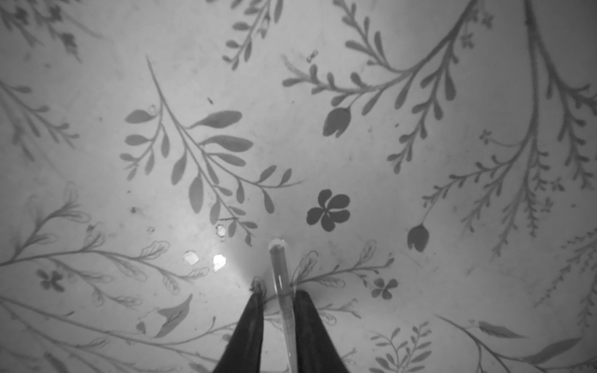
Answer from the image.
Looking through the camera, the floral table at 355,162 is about 8 centimeters away.
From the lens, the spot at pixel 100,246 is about 9 centimeters away.
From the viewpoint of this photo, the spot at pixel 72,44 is 6 centimeters away.
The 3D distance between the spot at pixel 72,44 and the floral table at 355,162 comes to 10 centimeters.
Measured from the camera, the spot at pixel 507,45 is 6 centimeters away.
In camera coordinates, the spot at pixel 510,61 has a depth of 7 centimeters.
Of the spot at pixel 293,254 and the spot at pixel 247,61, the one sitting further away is the spot at pixel 293,254.
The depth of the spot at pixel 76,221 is 8 centimeters.
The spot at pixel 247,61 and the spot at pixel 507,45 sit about 8 centimeters from each other.
